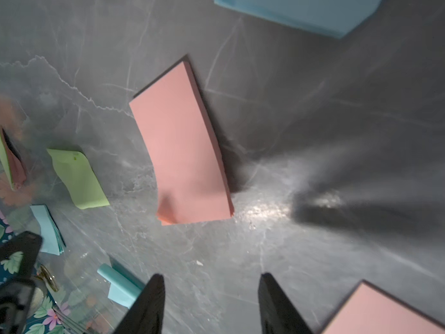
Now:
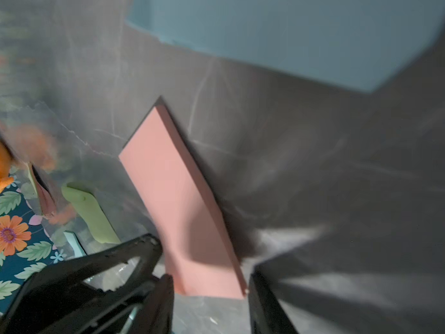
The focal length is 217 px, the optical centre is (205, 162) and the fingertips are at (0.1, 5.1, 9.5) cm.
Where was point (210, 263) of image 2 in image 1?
[206, 193]
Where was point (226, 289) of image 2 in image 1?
[216, 213]
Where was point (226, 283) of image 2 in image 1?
[217, 207]
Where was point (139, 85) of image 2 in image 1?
[165, 42]
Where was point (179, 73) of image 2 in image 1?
[206, 33]
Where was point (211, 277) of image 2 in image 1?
[204, 204]
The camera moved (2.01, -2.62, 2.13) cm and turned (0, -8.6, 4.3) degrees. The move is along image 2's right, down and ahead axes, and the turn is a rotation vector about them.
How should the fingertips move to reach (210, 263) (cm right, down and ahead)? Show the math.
Match in image 1: (206, 193)
Lens distortion: small
Corrected for the turn = (206, 193) rotated by (0, 8.6, -4.3) degrees = (241, 192)
Disparity in y = 192 - 263 = -71 px
Pixels from centre = 192 - 162 = 30 px
Depth = (focal length * move down - pixels from centre * move ahead) / disparity = (217 * (-2.62) - 30 * 2.13) / (-71) = (-568.54 - 63.9) / (-71) = -632.44 / (-71) = 8.9 cm
Right of the camera ~ 0.2 cm
Down from the camera ~ 3.9 cm
Offset = (right, down, depth) - fingertips = (0.2, 3.9, 8.9) - (0.1, 5.1, 9.5) = (0.1, -1.2, -0.6) cm
Between the fingers? maybe
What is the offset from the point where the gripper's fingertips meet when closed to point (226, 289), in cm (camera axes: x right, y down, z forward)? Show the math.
Match in image 1: (216, 213)
Lens distortion: small
Corrected for the turn = (216, 213) rotated by (0, 8.6, -4.3) degrees = (253, 212)
Disparity in y = 212 - 289 = -77 px
Pixels from centre = 212 - 162 = 50 px
Depth = (focal length * move down - pixels from centre * move ahead) / disparity = (217 * (-2.62) - 50 * 2.13) / (-77) = (-568.54 - 106.5) / (-77) = -675.04 / (-77) = 8.8 cm
Right of the camera ~ 0.8 cm
Down from the camera ~ 4.8 cm
Offset = (right, down, depth) - fingertips = (0.8, 4.8, 8.8) - (0.1, 5.1, 9.5) = (0.7, -0.3, -0.7) cm
Between the fingers? yes
